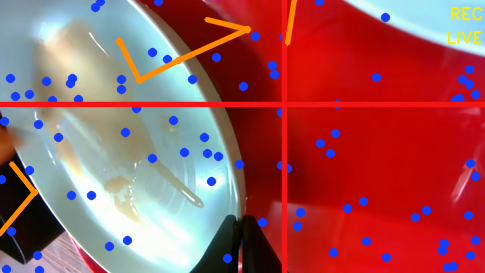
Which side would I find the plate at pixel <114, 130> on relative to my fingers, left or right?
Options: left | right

left

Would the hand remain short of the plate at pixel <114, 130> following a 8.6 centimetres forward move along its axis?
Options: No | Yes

No

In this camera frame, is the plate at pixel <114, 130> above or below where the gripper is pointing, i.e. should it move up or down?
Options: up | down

up

